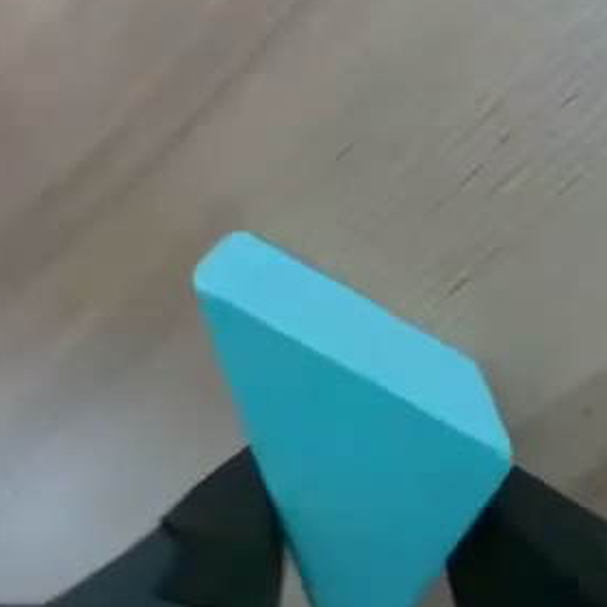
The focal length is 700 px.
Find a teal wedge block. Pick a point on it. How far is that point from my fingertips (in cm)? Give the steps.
Where the fingertips would meet: at (371, 471), depth ~ 11.0 cm
Teal wedge block: at (345, 417), depth ~ 8.0 cm
Forward = object depth - fingertip depth = 8.0 - 11.0 = -3.0 cm
Right of the fingertips ~ -0.6 cm
Down from the fingertips ~ -1.1 cm
Total distance = sqrt(forward**2 + right**2 + down**2) = sqrt((-3.0)**2 + (-0.6)**2 + (-1.1)**2) = 3.3 cm
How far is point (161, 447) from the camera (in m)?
0.116
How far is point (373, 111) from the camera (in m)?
0.096
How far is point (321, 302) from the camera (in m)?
0.092
